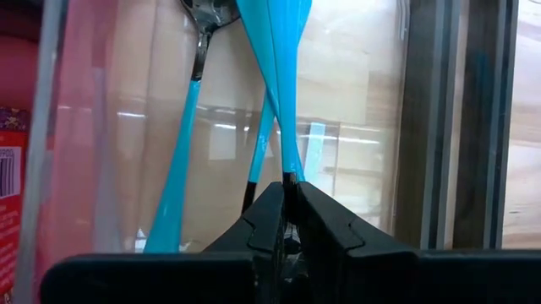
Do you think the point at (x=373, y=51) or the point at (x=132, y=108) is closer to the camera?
The point at (x=132, y=108).

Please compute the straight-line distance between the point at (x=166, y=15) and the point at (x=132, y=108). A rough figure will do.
2 in.

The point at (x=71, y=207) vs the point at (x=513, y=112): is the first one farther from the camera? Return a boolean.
False

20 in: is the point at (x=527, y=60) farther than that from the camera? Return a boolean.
False

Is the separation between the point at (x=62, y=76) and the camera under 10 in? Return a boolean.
True

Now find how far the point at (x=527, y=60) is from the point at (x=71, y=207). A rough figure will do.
13 in.

